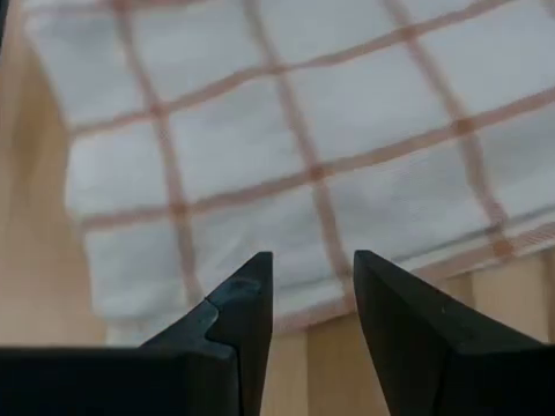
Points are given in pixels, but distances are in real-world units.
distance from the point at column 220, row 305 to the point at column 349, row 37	0.159 m
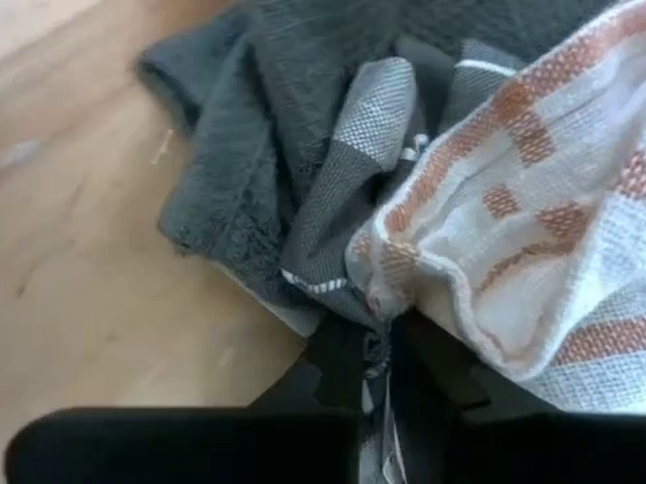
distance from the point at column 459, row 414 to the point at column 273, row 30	0.083 m
